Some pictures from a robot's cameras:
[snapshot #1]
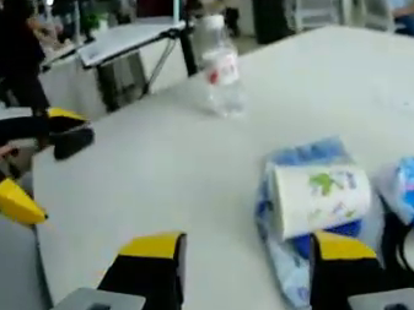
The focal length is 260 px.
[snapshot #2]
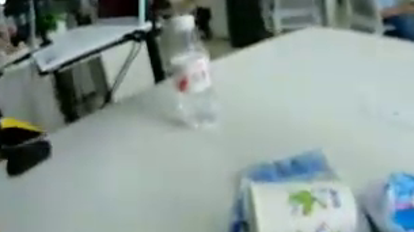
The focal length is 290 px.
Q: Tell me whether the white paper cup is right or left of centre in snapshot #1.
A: Right
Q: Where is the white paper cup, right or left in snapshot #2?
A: Right
